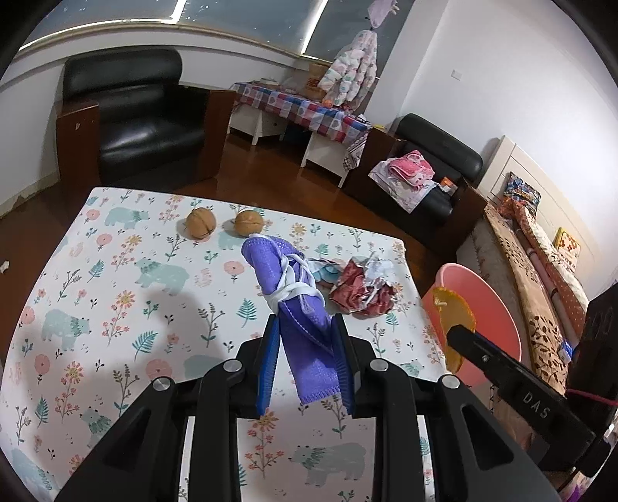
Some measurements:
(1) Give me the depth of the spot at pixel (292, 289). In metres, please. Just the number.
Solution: 0.127
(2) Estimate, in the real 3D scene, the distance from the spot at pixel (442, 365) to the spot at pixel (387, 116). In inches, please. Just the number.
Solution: 84.4
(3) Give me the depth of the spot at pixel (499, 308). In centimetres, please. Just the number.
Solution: 35.0
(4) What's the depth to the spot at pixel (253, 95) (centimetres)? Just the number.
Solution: 160.6
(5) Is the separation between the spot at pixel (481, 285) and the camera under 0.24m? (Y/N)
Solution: N
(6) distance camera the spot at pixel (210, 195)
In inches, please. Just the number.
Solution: 46.3
